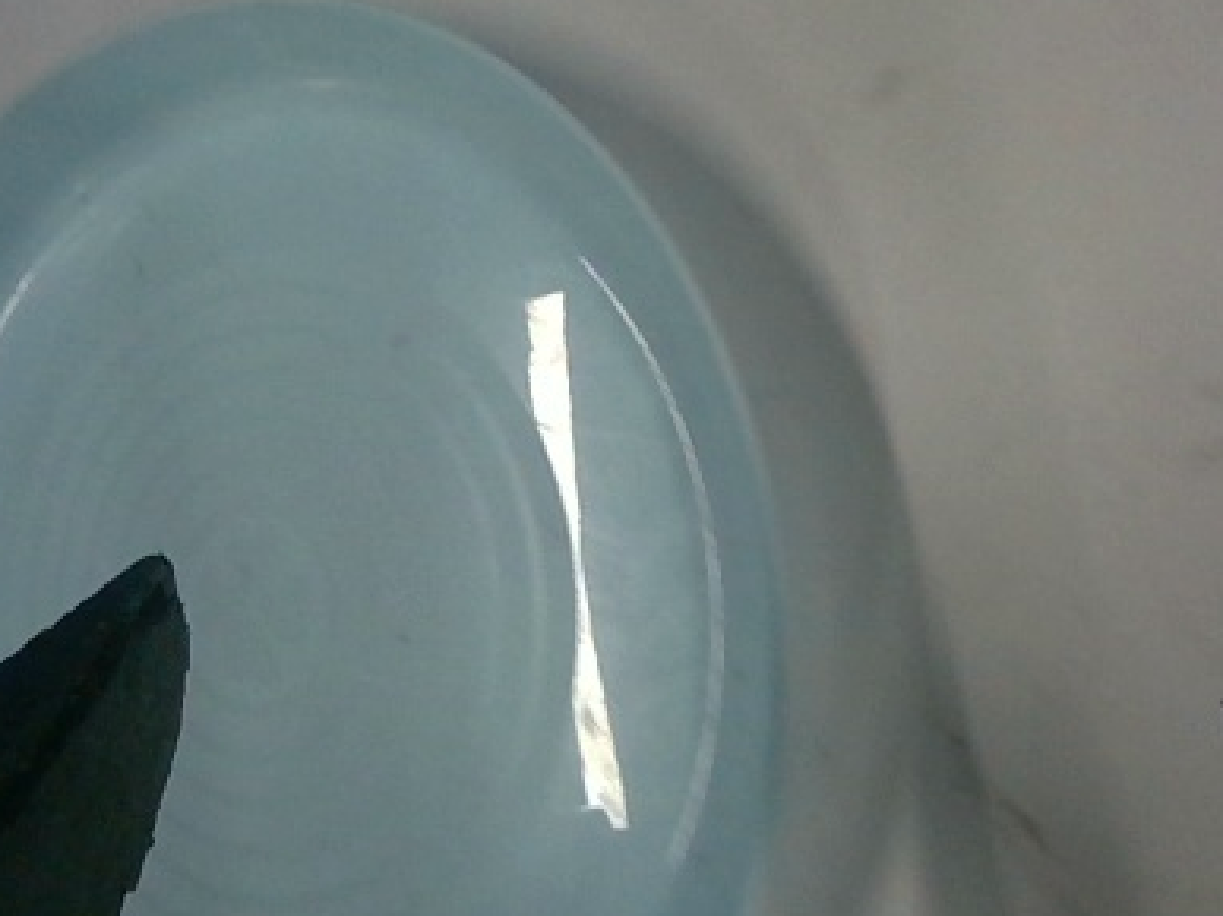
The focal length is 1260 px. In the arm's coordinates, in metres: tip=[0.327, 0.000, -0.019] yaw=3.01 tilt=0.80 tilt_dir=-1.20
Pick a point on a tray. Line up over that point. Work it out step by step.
Tray: at (289, 548)
Where the gripper would land: (883, 575)
Gap right in the picture ≈ -0.088 m
Gap up in the picture ≈ 0.001 m
Picture right, in the arm's axes = (cos(yaw), sin(yaw)) = (cos(3.01), sin(3.01)) = (-0.991, 0.131)
Picture up, in the arm's axes = (-sin(yaw), cos(yaw)) = (-0.131, -0.991)
Move = gap right × picture right + gap up × picture up = -0.088 × (-0.991, 0.131) + 0.001 × (-0.131, -0.991) = (0.087, -0.013) m
New position = tip + move = (0.327, 0.000) + (0.087, -0.013) = (0.414, -0.013) m
Length of the move = √(0.087² + (-0.013)²) = 0.088 m
Lined up already (within 0.02 m)? 0.088 ≥ 0.02, so no
